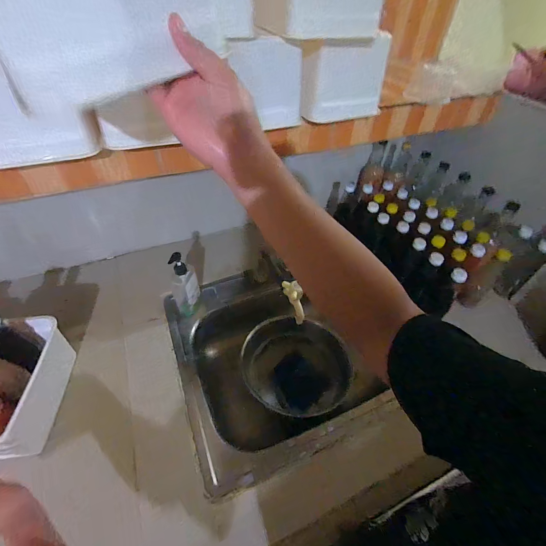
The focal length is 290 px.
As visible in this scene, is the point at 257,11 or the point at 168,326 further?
the point at 168,326

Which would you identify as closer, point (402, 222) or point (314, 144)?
point (314, 144)

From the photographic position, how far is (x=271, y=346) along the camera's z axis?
850mm

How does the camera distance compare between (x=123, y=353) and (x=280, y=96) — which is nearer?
(x=280, y=96)

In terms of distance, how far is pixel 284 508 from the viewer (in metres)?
0.536

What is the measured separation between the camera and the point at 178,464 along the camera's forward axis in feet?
1.884

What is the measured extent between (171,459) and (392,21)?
4.642 feet

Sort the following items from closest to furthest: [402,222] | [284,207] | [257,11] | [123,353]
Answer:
1. [284,207]
2. [257,11]
3. [123,353]
4. [402,222]

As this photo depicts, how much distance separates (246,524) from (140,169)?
2.242 ft

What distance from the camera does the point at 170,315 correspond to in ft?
2.693

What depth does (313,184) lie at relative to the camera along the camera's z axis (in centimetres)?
108.4

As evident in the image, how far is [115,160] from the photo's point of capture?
1.748 feet

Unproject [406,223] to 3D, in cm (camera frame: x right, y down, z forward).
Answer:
(37.9, -14.0, 82.1)

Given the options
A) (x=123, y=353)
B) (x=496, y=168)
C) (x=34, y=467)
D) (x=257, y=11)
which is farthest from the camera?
(x=496, y=168)

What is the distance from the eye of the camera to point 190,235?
3.414 ft

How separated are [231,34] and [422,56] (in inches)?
35.82

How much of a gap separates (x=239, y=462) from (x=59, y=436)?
0.373 meters

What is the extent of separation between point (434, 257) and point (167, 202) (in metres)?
0.839

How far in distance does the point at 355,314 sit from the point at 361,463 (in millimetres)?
403

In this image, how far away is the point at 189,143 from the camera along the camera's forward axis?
0.265 m

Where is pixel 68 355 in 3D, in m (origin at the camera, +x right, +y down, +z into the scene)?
(-0.483, 0.194, 0.680)

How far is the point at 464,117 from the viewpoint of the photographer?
0.845m

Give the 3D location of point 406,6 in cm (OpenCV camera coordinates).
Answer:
(43.0, -85.6, 92.7)
